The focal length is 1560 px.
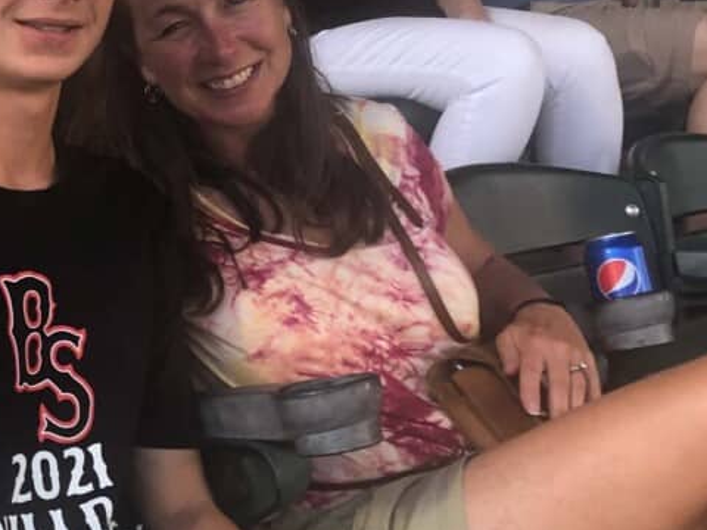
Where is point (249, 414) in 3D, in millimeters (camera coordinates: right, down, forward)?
(-104, 150, 1558)

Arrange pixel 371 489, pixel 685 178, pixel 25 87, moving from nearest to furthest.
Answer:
pixel 25 87 < pixel 371 489 < pixel 685 178

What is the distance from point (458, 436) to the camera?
1.78m

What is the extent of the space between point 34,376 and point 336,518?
438 mm

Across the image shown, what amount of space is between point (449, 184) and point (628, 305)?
0.41 meters

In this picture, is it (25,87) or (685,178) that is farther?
(685,178)

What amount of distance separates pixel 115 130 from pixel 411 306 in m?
0.39

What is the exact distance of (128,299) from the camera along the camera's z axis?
146 centimetres

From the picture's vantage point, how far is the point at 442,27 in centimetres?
297

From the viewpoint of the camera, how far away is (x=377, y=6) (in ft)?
10.7

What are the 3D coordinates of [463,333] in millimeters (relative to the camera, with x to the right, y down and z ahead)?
(125, 79, 1813)

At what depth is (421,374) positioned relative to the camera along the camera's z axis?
5.84 ft

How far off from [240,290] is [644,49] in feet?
6.90

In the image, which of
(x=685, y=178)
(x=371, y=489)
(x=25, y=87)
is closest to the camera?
(x=25, y=87)

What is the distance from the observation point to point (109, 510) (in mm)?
1423

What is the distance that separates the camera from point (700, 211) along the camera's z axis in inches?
112

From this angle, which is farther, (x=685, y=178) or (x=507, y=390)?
(x=685, y=178)

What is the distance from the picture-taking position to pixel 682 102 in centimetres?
376

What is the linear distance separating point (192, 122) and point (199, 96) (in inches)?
1.4

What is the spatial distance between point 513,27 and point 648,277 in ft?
3.96

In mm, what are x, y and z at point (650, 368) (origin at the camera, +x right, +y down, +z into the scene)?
(440, 154, 2375)

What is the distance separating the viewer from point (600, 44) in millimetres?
3244

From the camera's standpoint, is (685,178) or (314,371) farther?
(685,178)
